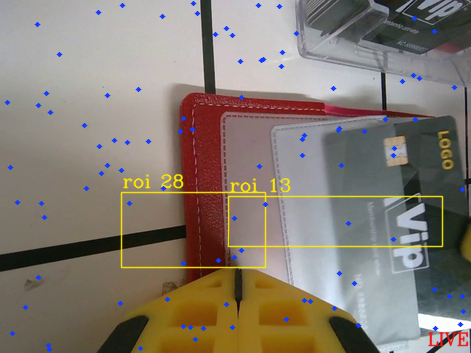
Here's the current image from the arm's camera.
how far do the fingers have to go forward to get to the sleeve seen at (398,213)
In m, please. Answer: 0.027 m
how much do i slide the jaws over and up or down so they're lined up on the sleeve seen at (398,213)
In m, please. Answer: 0.063 m right, then 0.010 m up
